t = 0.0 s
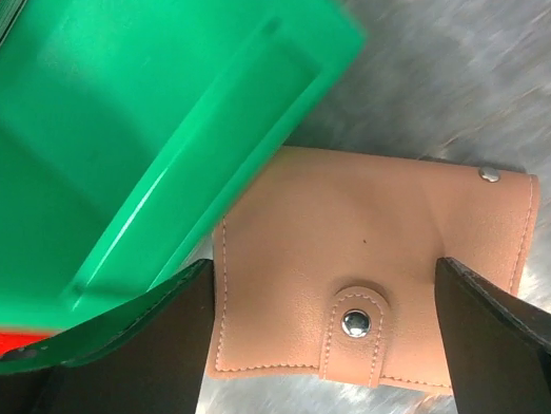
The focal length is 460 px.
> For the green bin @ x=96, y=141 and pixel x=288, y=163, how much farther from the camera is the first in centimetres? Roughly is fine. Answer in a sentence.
The green bin @ x=96, y=141 is farther from the camera than pixel x=288, y=163 by 3cm.
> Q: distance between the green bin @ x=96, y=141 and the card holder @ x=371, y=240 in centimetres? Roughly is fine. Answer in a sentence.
The vector from the green bin @ x=96, y=141 to the card holder @ x=371, y=240 has a length of 11cm.
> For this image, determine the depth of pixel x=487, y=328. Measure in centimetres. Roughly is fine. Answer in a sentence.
Pixel x=487, y=328 is at a depth of 9cm.
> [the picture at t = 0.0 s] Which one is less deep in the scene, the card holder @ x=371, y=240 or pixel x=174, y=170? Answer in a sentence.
When the card holder @ x=371, y=240 and pixel x=174, y=170 are compared by distance to the camera, the closer is pixel x=174, y=170.
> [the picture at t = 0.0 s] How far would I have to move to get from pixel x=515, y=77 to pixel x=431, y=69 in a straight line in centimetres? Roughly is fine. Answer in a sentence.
The direct distance between pixel x=515, y=77 and pixel x=431, y=69 works out to 3cm.
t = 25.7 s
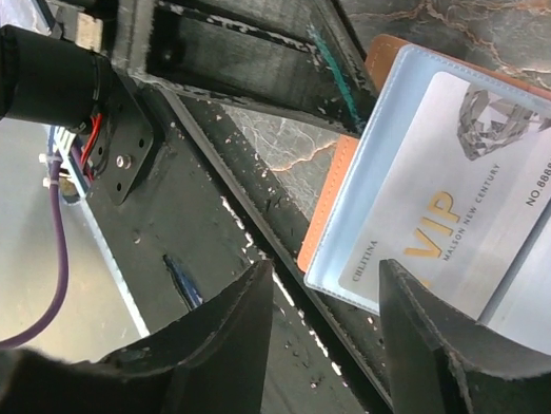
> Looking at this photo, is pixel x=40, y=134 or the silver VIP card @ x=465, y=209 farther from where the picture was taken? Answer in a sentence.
Between pixel x=40, y=134 and the silver VIP card @ x=465, y=209, the greater distance from the camera belongs to pixel x=40, y=134.
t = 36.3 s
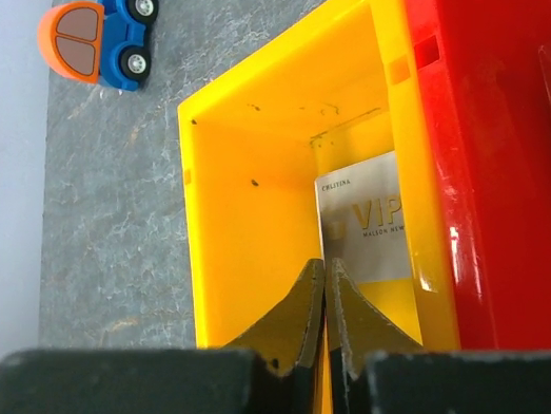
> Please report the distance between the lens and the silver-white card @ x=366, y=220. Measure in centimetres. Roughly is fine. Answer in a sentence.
The silver-white card @ x=366, y=220 appears at a camera distance of 21cm.
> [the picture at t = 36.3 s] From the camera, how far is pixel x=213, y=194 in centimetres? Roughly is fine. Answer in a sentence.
Pixel x=213, y=194 sits 20cm from the camera.
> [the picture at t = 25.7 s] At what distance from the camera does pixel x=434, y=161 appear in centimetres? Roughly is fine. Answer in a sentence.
Pixel x=434, y=161 lies at roughly 15cm from the camera.
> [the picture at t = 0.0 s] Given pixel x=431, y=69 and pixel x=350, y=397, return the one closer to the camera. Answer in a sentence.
Between pixel x=431, y=69 and pixel x=350, y=397, the lens is nearest to pixel x=431, y=69.
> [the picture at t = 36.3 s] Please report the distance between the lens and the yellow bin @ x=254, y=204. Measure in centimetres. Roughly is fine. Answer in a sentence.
The depth at the yellow bin @ x=254, y=204 is 22cm.
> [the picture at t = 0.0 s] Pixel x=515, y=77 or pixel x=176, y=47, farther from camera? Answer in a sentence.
From the camera's viewpoint, the farther of pixel x=515, y=77 and pixel x=176, y=47 is pixel x=176, y=47.
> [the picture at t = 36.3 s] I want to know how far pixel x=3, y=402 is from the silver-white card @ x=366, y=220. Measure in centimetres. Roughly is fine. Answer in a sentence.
Measured point to point, pixel x=3, y=402 and the silver-white card @ x=366, y=220 are 18cm apart.
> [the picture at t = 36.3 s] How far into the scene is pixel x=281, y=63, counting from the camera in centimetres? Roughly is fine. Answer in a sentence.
Seen from the camera, pixel x=281, y=63 lies at a depth of 17cm.
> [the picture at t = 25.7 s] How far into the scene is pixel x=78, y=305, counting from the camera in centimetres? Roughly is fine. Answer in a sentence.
From the lens, pixel x=78, y=305 is about 39cm away.
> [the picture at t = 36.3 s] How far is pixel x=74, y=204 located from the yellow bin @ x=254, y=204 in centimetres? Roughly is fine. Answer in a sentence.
The actual distance between pixel x=74, y=204 and the yellow bin @ x=254, y=204 is close to 40cm.
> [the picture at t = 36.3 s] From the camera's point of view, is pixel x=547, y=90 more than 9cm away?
Yes.
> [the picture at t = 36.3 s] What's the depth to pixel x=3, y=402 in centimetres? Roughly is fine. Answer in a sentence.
Relative to the camera, pixel x=3, y=402 sits at a depth of 3cm.
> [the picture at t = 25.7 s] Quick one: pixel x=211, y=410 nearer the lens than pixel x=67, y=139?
Yes.
